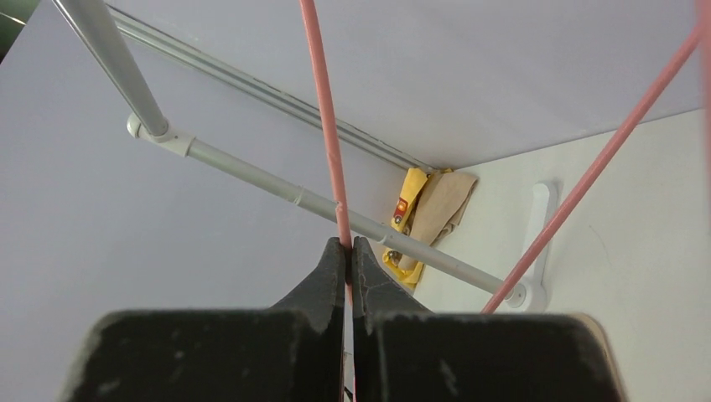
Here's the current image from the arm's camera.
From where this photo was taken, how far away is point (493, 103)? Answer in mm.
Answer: 576 millimeters.
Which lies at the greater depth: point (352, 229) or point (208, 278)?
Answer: Point (208, 278).
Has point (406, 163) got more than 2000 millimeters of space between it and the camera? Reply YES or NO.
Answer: NO.
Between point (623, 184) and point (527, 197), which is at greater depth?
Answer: Point (527, 197).
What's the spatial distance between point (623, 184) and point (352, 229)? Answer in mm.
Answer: 358 millimeters.
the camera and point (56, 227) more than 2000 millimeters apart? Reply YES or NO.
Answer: NO.
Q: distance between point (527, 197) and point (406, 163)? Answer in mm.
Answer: 349 millimeters.
